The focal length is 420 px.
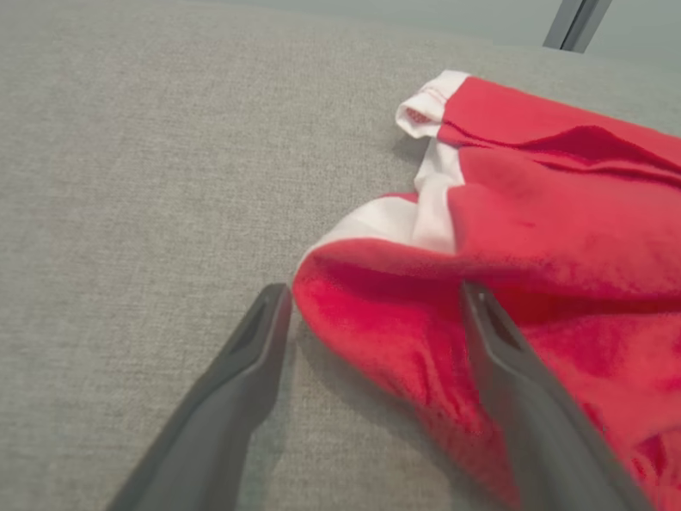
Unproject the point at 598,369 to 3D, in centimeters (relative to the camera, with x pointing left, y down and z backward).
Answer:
(-6.9, 3.1, -10.6)

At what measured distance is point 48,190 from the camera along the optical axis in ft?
0.513

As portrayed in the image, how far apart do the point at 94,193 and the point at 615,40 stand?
69.9 centimetres

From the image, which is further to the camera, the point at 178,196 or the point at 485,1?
the point at 485,1

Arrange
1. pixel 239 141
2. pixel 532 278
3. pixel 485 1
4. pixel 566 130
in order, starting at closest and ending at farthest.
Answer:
pixel 532 278, pixel 566 130, pixel 239 141, pixel 485 1

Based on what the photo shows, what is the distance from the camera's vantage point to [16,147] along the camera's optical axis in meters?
0.170

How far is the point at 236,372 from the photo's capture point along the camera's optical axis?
78mm

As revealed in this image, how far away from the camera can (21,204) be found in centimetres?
15.1

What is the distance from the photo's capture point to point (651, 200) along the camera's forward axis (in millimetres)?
120

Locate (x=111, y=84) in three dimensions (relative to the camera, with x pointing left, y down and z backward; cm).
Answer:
(10.5, -7.8, -20.4)

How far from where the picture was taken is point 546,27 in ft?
1.846

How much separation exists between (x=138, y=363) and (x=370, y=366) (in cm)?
6.3

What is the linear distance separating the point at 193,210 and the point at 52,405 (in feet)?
0.236

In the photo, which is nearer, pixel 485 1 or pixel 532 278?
pixel 532 278

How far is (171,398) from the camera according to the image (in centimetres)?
11.4

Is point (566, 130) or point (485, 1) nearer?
point (566, 130)

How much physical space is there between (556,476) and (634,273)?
72 mm

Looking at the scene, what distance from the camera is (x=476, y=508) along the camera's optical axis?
102mm

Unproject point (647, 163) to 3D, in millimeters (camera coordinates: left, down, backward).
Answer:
(-109, -33, -140)

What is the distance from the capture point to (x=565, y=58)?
29.4cm

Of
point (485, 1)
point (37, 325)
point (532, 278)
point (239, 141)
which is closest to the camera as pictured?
point (532, 278)

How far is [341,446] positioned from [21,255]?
0.114 m

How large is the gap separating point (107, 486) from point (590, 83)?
0.318m
